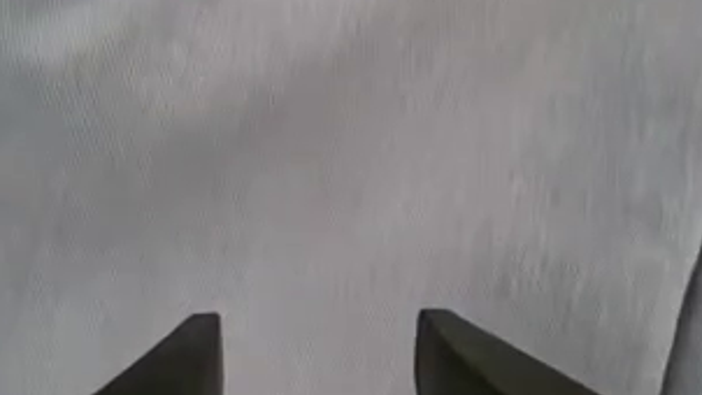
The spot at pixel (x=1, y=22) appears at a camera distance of 18.1 centimetres.
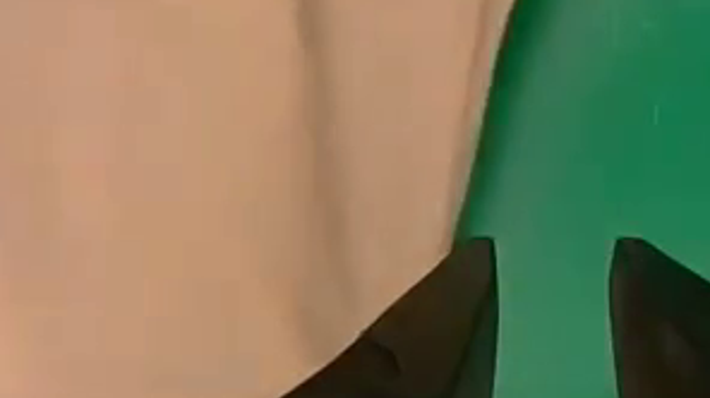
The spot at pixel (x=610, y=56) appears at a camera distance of 19.9 centimetres.
